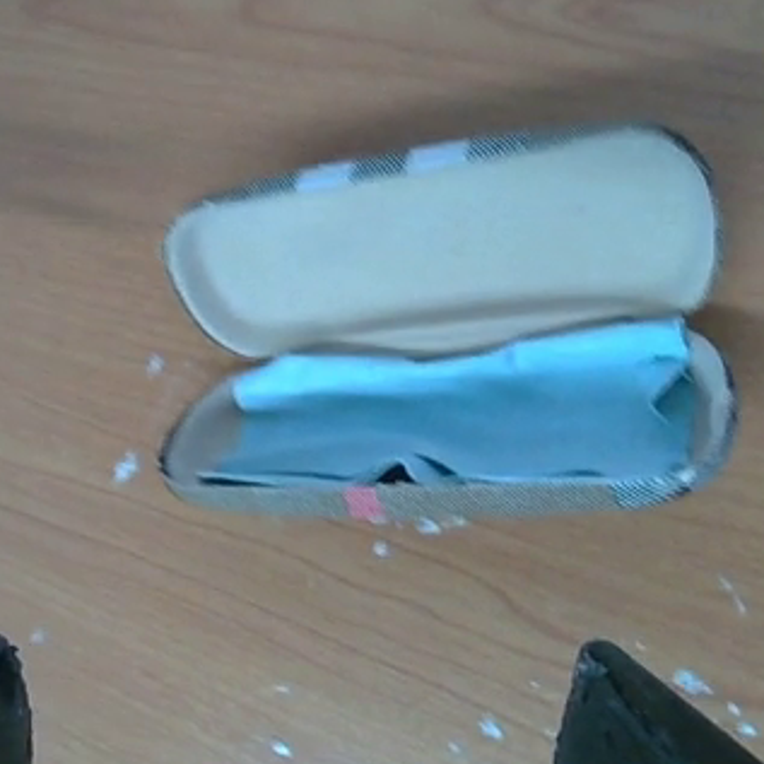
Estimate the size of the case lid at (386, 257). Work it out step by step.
True size ≈ 15.9 cm
Endpoints: (176, 291), (714, 204)
Size in pixels = √((714 - 176)² + (291 - 204)²) = 545 px
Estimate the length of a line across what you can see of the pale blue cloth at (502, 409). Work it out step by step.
True size ≈ 13.1 cm
Endpoints: (243, 432), (690, 394)
Size in pixels = √((690 - 243)² + (432 - 394)²) = 449 px
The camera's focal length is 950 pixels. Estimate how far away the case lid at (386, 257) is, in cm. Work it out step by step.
Depth = focal length · true size / size in pixels = 950 · 15.9 / 545 = 27.7 cm
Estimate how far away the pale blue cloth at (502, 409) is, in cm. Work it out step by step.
Depth = focal length · true size / size in pixels = 950 · 13.1 / 449 = 27.7 cm
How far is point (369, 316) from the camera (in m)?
0.296
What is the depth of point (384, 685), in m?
0.285
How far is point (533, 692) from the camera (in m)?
0.265
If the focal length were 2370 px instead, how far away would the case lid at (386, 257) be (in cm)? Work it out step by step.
Depth = focal length · true size / size in pixels = 2370 · 15.9 / 545 = 69.1 cm
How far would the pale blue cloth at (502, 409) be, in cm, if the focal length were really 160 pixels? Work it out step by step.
Depth = focal length · true size / size in pixels = 160 · 13.1 / 449 = 4.7 cm
